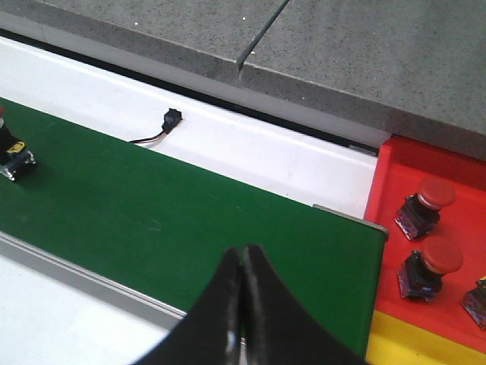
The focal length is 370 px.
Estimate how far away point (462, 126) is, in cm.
43.9
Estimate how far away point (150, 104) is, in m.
0.576
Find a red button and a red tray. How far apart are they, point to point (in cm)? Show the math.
Red button: pixel (441, 254), depth ~ 34.7 cm
Red tray: pixel (405, 160), depth ~ 50.8 cm
Gap across the image ~ 10.0 cm
Depth gap = 50.8 - 34.7 = 16.1 cm
Total distance = sqrt(gap across the image**2 + depth gap**2) = sqrt(10.0**2 + 16.1**2) = 19.0 cm
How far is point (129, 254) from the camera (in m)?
0.341
